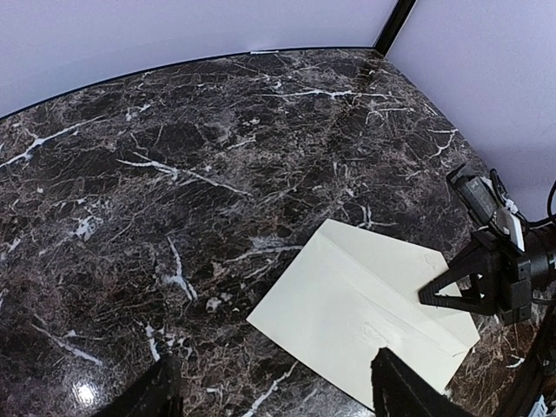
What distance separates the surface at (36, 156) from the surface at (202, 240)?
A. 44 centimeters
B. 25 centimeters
B. 25 centimeters
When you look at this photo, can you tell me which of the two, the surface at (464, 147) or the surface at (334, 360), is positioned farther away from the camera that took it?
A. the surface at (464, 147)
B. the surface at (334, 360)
A. the surface at (464, 147)
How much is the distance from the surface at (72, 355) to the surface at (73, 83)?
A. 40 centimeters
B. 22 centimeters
A. 40 centimeters
